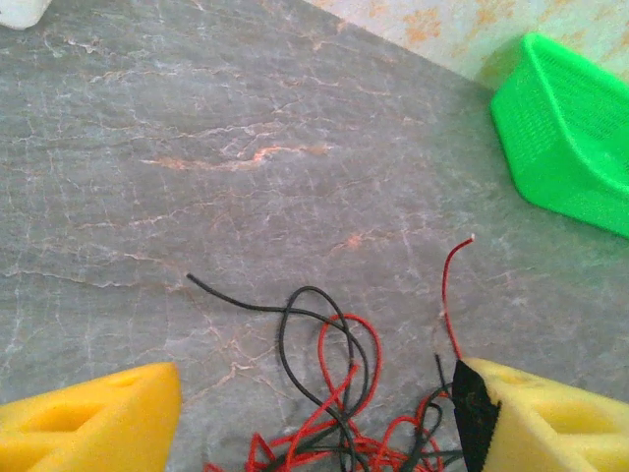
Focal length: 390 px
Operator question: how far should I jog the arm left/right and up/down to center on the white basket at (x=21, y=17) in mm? left: 216 millimeters and up: 94 millimeters
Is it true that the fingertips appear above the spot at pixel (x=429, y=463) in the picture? yes
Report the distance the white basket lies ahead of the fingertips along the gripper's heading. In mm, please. roughly 251 millimeters
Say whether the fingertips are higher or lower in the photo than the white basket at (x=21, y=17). lower
